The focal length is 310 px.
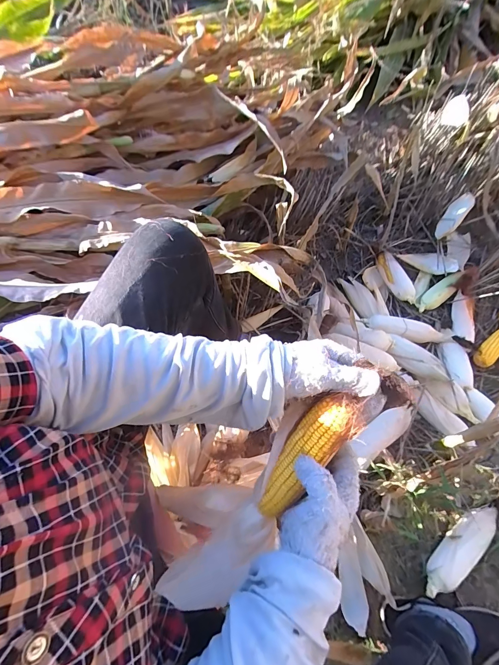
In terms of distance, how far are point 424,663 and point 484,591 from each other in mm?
357

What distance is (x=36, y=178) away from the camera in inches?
26.48

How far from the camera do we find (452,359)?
0.86 m

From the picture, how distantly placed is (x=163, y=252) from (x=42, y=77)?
73.9cm

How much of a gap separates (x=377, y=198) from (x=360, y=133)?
0.34m

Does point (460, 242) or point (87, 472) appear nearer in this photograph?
point (87, 472)

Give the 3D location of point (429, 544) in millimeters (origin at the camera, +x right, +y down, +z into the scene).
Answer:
(384, 453, 670)

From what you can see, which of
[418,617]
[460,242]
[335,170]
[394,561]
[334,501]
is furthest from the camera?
[460,242]

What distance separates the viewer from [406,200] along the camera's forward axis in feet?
3.39

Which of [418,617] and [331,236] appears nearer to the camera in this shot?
[418,617]

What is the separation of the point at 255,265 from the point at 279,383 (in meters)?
0.33

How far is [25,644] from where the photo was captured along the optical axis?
0.580 ft

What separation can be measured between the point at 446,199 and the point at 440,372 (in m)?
0.56

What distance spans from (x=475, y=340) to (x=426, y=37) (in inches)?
49.33

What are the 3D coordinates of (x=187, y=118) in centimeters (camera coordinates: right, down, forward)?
(-16.0, -55.4, 81.3)

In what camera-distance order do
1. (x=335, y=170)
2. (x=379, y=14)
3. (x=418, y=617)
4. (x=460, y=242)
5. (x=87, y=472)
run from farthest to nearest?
(x=379, y=14)
(x=460, y=242)
(x=335, y=170)
(x=418, y=617)
(x=87, y=472)

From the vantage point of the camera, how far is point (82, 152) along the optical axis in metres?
0.74

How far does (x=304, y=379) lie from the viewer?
0.33m

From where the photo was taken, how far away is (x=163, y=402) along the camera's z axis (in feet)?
1.09

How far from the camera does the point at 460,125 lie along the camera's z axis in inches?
39.92

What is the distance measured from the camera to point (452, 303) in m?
0.93

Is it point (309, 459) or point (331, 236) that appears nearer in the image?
point (309, 459)

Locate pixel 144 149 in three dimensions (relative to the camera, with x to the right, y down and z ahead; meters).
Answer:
(-0.258, -0.450, 0.772)
